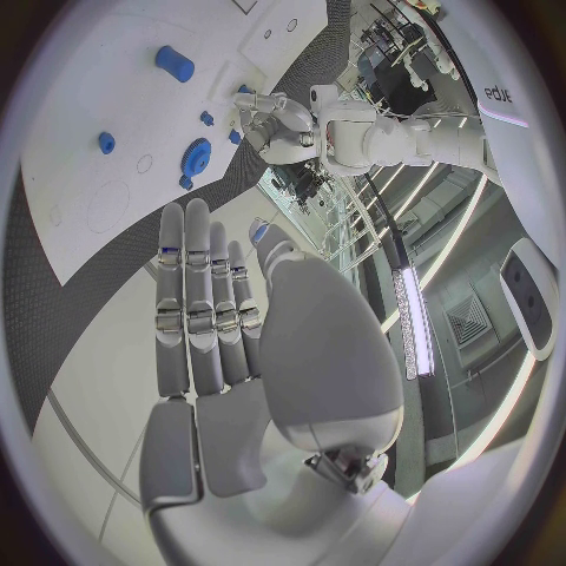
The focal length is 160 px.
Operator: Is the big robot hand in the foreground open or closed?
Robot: The hand is open, with its fingers extended.
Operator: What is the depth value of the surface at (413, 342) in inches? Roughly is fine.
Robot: 18 inches
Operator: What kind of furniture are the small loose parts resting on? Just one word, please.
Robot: Table
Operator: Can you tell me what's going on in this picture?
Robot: A robot's grey and white hand is held open in the foreground, while another robotic hand reaches toward blue parts on a white table in an indoor space.
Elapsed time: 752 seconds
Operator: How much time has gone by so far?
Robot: 752 seconds
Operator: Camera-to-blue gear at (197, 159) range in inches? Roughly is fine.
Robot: 9 inches
